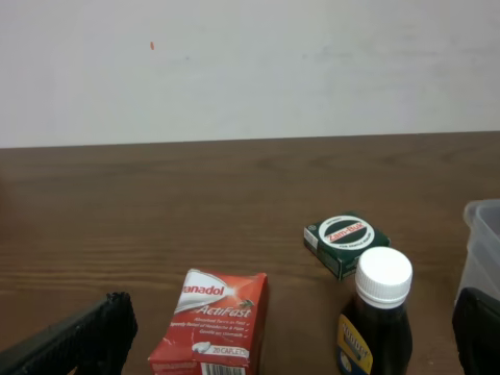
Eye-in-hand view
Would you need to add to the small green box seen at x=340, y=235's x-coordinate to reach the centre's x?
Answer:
no
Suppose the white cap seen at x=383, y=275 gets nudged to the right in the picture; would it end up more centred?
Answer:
no
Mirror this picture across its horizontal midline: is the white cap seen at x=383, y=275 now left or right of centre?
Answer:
right
